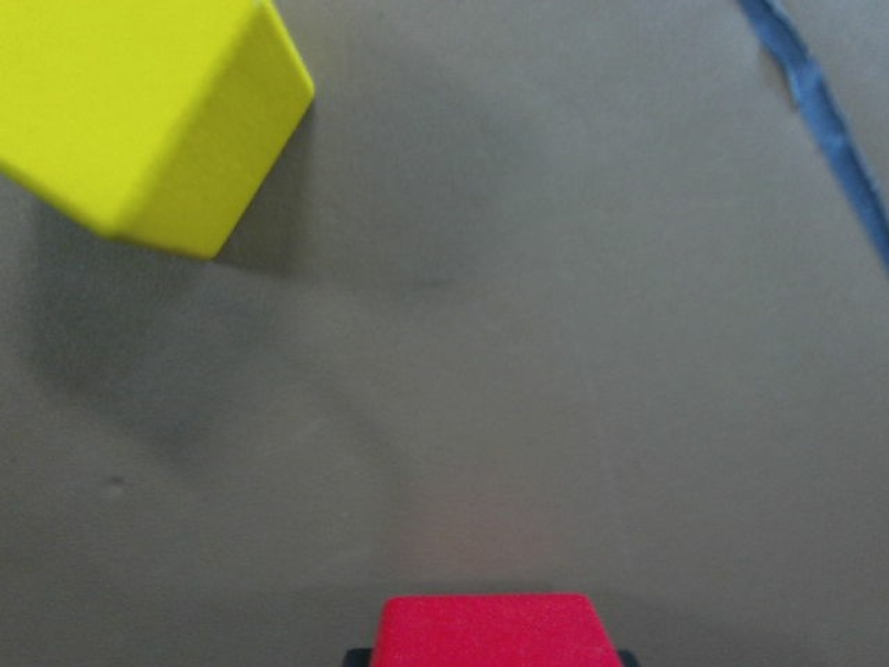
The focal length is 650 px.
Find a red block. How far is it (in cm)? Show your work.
Pixel: (436, 631)
Edges: (379, 630), (603, 630)
Size in pixels = 603 - 379 = 224 px
Real size ≈ 4.9 cm
Depth = focal length × real size / size in pixels = 650 × 4.9 / 224 = 14.2 cm
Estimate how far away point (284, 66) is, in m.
0.127
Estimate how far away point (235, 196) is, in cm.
14.2
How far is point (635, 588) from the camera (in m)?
0.164
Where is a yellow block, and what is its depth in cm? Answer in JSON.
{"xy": [149, 111], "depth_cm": 10.5}
